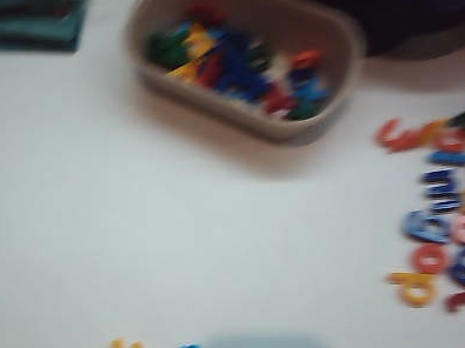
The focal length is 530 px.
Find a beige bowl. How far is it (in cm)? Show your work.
Position in the image: (296, 25)
Opposite edges: (133, 10), (349, 91)
Span in the image = sqrt((349 - 133)^2 + (91 - 10)^2) = 231 px
Physical span: about 18.9 cm
Depth = focal length * physical span / span in the image = 530 * 18.9 / 231 = 43.4 cm
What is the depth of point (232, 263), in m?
0.417
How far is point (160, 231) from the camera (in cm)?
43.1
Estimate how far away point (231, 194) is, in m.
0.439
